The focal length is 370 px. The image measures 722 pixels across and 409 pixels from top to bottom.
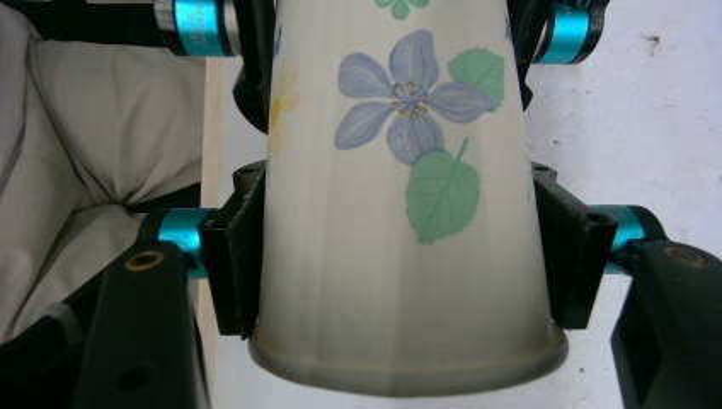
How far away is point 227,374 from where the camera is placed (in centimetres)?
20.1

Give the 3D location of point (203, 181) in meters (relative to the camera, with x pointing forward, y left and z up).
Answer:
(0.217, 0.092, 0.013)

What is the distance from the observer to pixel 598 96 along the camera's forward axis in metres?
0.213

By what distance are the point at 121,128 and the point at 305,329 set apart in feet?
1.334

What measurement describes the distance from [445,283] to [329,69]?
1.67 inches

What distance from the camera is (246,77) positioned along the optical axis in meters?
0.104

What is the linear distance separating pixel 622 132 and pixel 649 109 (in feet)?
0.069

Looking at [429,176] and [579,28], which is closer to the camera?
[429,176]

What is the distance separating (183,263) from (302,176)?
1.03 inches

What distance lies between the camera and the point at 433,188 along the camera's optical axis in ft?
0.207

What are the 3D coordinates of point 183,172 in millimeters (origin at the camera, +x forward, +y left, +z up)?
(409, 196, 34)

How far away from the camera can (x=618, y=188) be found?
205mm

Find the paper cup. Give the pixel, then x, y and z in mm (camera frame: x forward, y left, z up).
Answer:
(401,275), at (61, -7, -12)

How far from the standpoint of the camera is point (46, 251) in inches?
13.48

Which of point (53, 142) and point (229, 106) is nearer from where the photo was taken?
point (229, 106)

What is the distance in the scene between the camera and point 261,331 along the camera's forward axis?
0.237 ft

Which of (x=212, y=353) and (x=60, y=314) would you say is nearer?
(x=60, y=314)

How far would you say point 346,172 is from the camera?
0.065 metres
